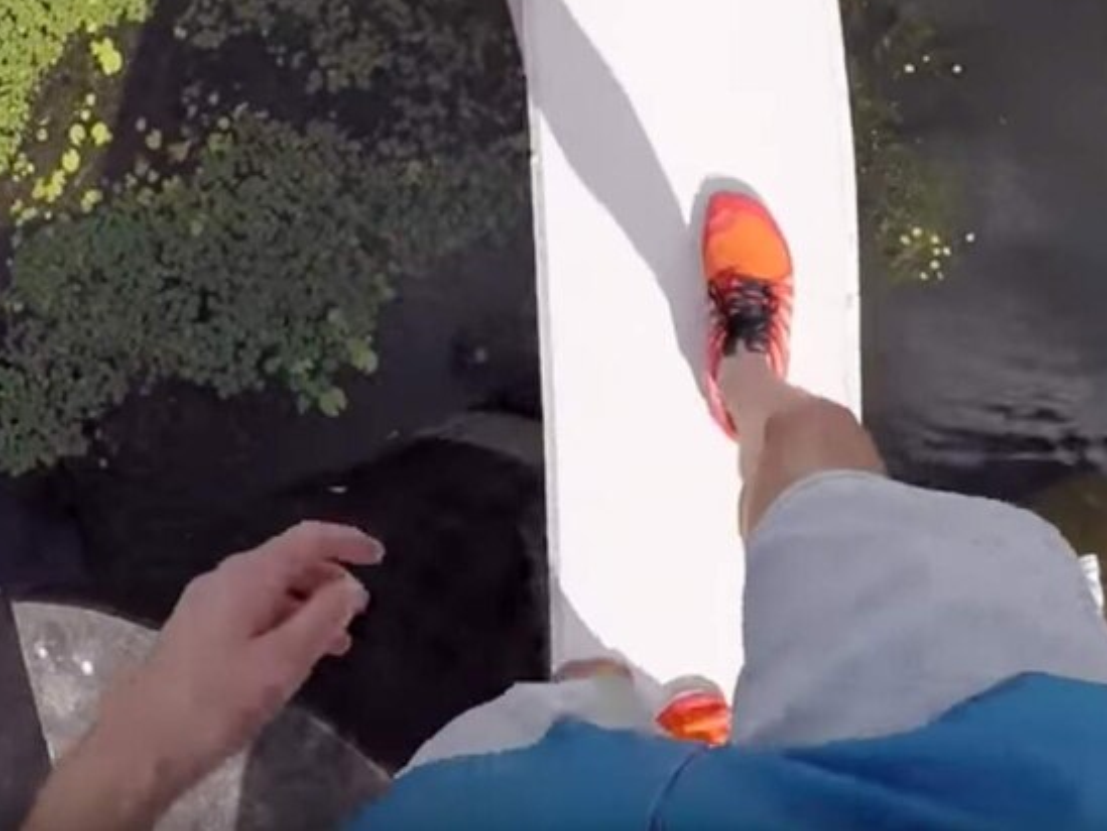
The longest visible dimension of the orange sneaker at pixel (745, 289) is 28 cm.
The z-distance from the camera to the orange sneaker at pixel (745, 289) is 267 cm.
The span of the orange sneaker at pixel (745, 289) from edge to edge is 10 cm.
